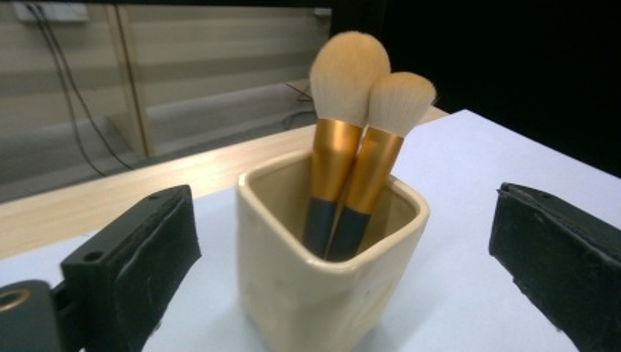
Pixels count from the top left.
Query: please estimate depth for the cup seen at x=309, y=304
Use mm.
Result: 142 millimeters
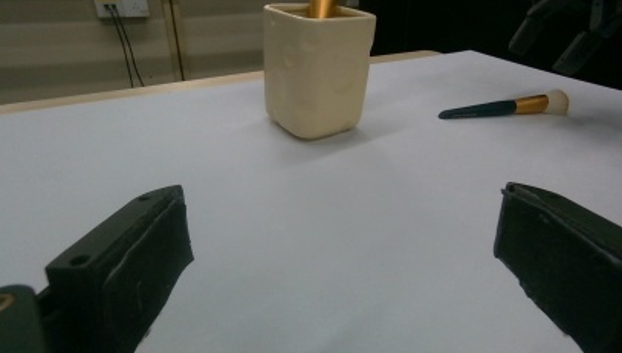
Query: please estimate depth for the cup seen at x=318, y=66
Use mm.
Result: 273 millimeters
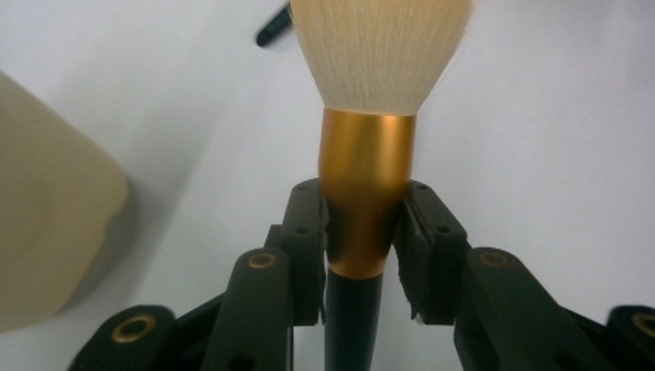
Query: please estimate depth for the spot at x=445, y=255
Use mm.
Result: 71 millimeters
